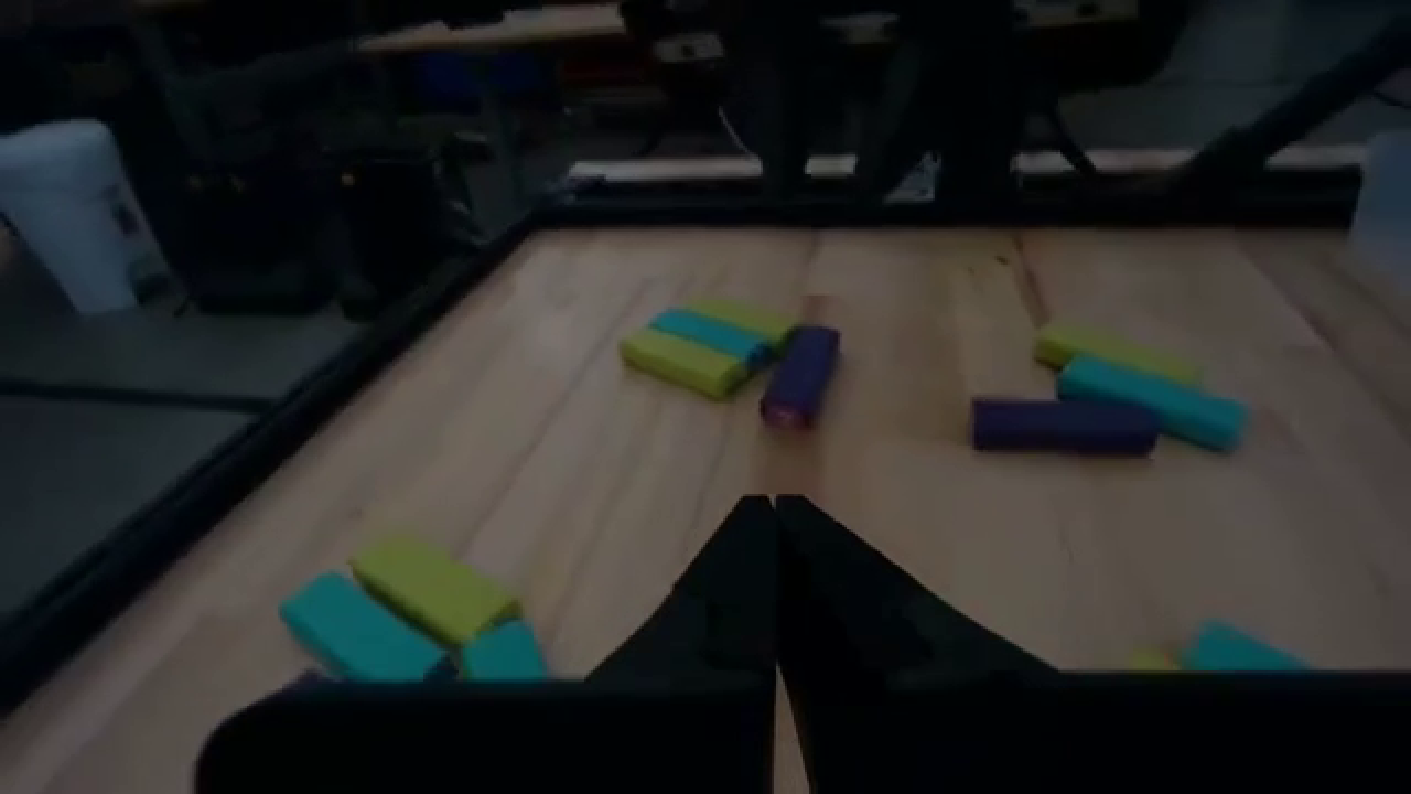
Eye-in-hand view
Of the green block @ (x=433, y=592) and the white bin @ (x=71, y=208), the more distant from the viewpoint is the white bin.
